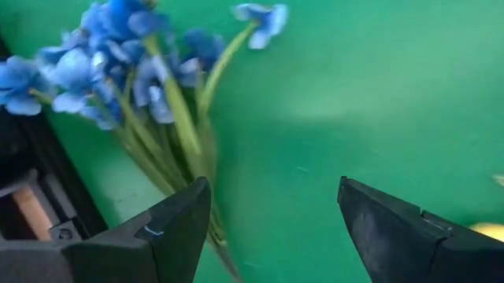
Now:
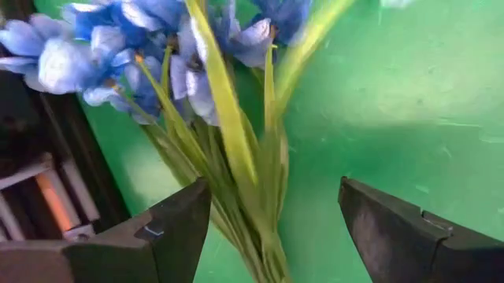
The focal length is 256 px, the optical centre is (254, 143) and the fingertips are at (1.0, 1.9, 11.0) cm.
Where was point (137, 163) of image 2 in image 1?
[106, 174]
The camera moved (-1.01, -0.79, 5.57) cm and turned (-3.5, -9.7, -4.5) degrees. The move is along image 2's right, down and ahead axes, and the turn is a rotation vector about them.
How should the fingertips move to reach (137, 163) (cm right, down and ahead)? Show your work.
Match in image 1: (106, 174)
Lens distortion: small
Without the rotation = (106, 174) rotated by (3.5, 9.7, 4.5) degrees = (158, 147)
Parallax in x = 158 − 137 = 21 px
Pixels from centre = 158 − 254 = -96 px
Depth = (focal length × move right − pixels from centre × move ahead) / parallax = (256 × (-1.01) − (-96) × 5.57) / 21 = (-258.56 − (-534.72)) / 21 = 276.16 / 21 = 13.2 cm
Right of the camera = (x − centre x) × depth / focal length = (137 − 254) × 13.2 / 256 = -6.0 cm
Down from the camera = (y − centre y) × depth / focal length = (163 − 143) × 13.2 / 256 = 1.0 cm
Offset = (right, down, depth) − fingertips = (-6.0, 1.0, 13.2) − (1.0, 1.9, 11.0) = (-7.0, -0.9, 2.2) cm
Between the fingers? no
